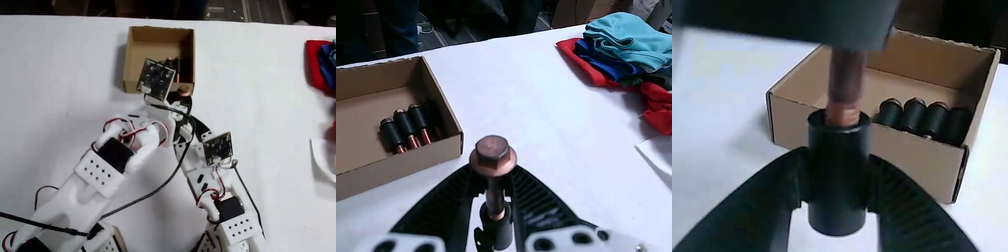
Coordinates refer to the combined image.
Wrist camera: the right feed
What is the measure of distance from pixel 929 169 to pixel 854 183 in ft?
0.547

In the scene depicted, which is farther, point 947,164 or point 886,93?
point 886,93

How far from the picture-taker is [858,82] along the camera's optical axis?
0.385 feet

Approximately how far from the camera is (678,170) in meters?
0.301

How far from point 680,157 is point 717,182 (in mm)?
45

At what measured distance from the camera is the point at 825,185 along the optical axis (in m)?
0.127

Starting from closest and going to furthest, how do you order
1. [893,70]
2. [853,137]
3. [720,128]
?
[853,137] < [720,128] < [893,70]

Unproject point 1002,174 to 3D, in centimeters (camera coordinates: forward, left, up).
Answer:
(31.9, -13.5, -4.0)

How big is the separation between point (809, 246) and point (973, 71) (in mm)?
259

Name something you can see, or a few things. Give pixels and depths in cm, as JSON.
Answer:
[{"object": "black cylindrical sleeve", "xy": [838, 172], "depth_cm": 12.4}]

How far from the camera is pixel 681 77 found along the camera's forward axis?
40.8 cm

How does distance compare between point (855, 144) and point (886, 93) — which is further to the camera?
point (886, 93)

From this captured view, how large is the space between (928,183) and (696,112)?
21.9cm

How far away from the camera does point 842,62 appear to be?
115 mm

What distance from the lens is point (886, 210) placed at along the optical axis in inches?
4.18

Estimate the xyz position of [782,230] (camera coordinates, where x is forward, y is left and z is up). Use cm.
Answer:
(10.4, 1.5, -2.8)

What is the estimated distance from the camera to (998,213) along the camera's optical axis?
0.940 feet

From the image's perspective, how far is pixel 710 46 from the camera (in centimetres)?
46.5
